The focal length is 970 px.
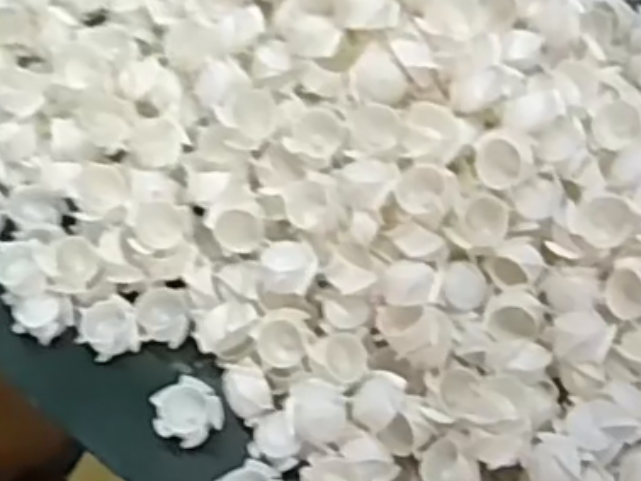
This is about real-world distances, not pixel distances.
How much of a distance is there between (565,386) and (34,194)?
0.313m

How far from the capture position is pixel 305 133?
0.485 meters

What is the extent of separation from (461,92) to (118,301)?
20.7 cm

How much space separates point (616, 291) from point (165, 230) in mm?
226

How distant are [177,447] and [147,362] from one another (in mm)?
51

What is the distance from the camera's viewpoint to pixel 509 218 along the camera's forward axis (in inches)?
18.34

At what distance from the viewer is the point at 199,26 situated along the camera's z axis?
534 mm

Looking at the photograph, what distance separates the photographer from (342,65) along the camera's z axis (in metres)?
0.495

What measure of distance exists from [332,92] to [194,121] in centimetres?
8.2

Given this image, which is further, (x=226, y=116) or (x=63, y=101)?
(x=63, y=101)

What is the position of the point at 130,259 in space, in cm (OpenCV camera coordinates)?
(-9.7, 1.0, 50.4)

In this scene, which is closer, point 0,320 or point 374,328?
point 374,328

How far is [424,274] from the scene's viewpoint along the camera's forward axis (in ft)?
1.478

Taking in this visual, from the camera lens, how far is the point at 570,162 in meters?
0.465

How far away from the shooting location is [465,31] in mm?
461

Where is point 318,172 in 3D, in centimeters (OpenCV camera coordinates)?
(0.0, -3.3, 48.2)

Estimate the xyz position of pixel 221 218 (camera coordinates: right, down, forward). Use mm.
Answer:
(-49, -10, 494)

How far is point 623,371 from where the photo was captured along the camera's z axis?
17.23 inches

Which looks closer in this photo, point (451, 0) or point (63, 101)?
point (451, 0)

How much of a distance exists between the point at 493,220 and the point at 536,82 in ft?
0.244

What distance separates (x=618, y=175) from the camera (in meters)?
0.445
